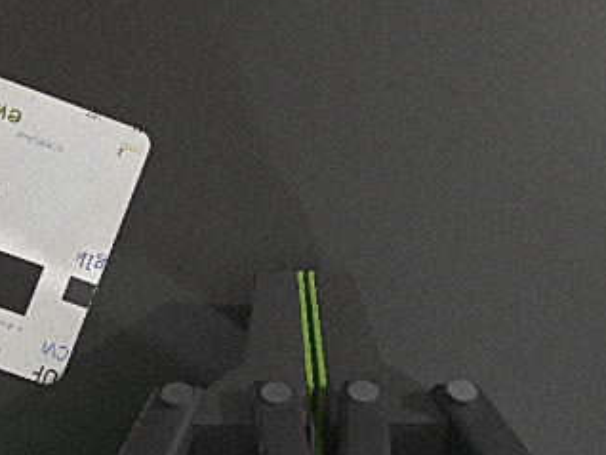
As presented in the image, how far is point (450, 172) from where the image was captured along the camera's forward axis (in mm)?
168

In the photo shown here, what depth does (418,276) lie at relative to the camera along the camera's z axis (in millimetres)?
167

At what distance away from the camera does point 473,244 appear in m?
0.169

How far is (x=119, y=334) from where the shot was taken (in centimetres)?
15.8

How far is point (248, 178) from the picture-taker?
0.531 feet

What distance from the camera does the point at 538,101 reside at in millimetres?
171
